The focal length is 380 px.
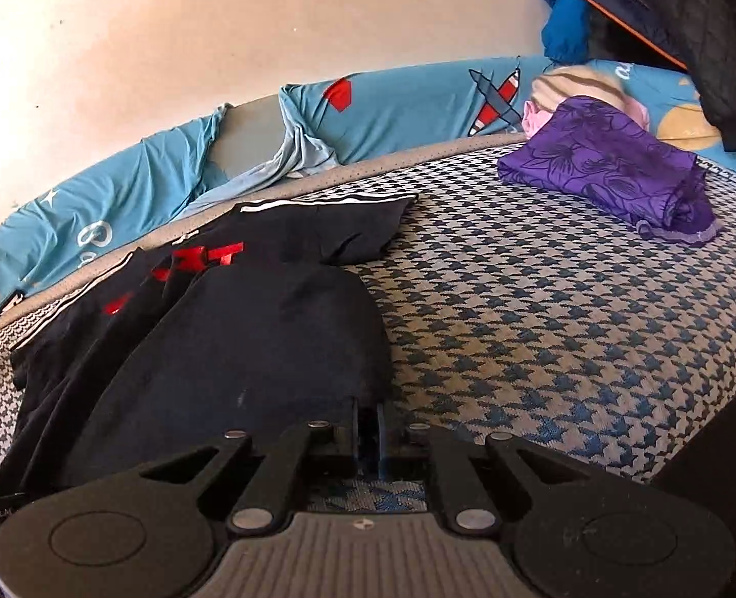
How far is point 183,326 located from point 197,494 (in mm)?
278

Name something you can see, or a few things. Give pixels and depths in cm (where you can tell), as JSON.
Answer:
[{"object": "black T-shirt", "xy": [238, 341], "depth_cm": 27.6}, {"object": "dark jacket", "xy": [692, 25]}, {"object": "folded purple garment", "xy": [611, 168], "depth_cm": 33.7}]

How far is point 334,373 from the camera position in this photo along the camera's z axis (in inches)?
9.00

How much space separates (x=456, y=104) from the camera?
2.013 feet

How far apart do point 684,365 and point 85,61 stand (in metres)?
0.91

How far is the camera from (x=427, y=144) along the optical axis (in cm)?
61.9

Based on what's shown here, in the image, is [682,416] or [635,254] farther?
[635,254]

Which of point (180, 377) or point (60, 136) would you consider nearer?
point (180, 377)

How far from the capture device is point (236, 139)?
0.55 m

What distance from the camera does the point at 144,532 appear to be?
0.149 ft

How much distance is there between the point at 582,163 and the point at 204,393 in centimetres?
43.6

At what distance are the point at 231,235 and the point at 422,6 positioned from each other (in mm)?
589

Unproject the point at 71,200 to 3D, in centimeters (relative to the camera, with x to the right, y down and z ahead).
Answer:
(-50.4, -17.7, 49.0)

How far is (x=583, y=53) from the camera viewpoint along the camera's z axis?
563 millimetres

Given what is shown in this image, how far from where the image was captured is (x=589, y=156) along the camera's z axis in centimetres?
36.3

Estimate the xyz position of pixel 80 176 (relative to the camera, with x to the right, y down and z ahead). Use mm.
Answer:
(-492, -218, 493)

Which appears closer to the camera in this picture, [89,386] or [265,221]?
[89,386]

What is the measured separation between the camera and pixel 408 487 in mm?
182
